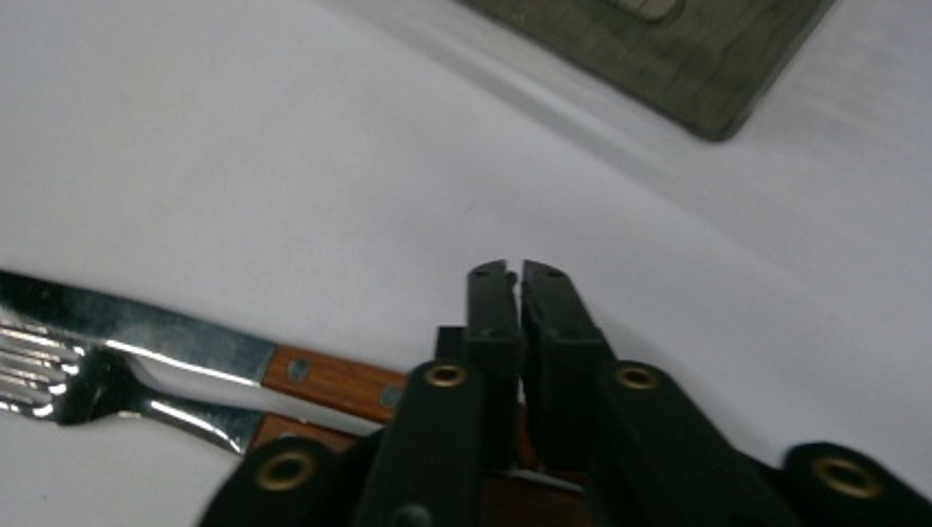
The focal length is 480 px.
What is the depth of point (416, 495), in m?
0.049
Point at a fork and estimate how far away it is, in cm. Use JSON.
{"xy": [69, 383], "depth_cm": 13.7}
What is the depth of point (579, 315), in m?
0.082
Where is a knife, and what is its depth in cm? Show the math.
Location: (108, 321)
Endpoints: (191, 370), (203, 321)
Size in the image = √((203 − 191)² + (370 − 321)²) = 50 px
Real size ≈ 1.4 cm
Depth = focal length × real size / size in the image = 480 × 1.4 / 50 = 13.4 cm
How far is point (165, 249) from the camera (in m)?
0.157
